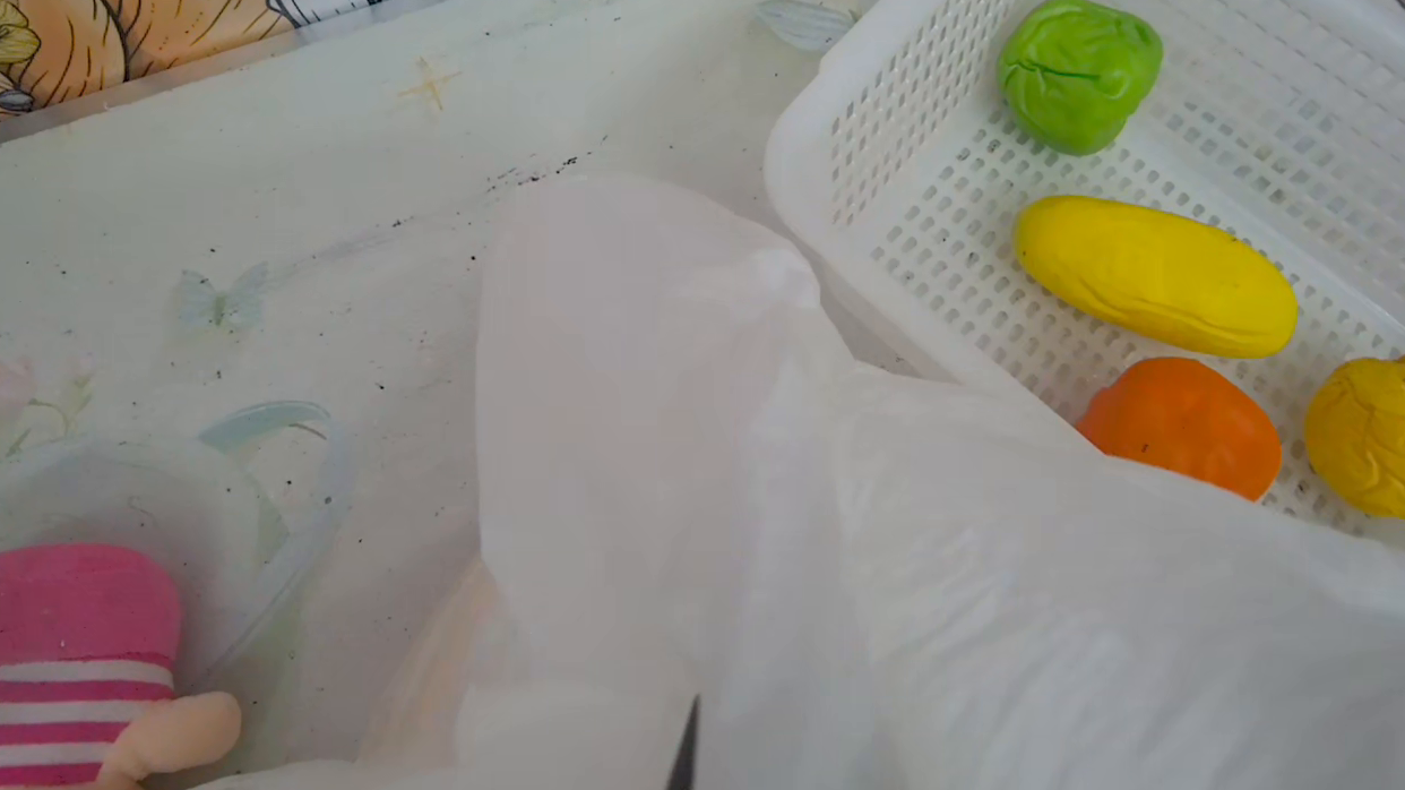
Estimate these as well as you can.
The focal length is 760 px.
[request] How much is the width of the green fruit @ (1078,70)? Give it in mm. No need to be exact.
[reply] 70
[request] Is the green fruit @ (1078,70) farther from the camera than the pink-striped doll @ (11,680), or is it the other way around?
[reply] green fruit
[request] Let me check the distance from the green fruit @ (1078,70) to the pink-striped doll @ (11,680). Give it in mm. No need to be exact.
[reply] 478
